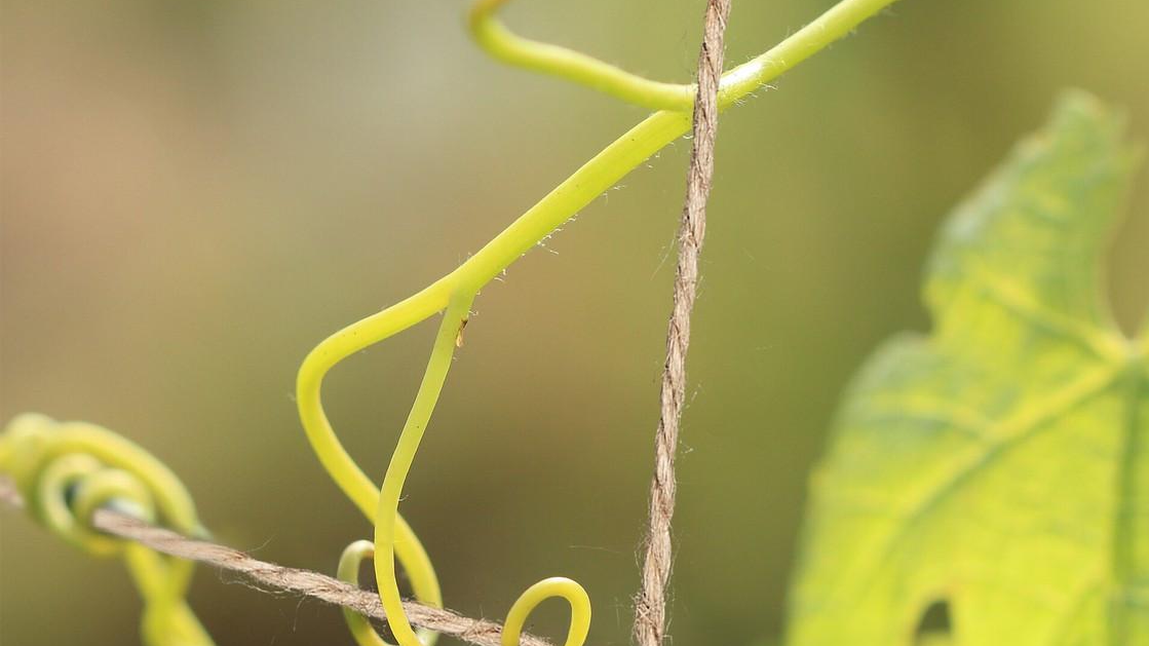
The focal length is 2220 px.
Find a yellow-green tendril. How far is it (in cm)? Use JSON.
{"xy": [566, 58], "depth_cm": 16.7}
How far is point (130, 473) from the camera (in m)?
0.22
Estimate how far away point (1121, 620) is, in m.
0.23
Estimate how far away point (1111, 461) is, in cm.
23.8
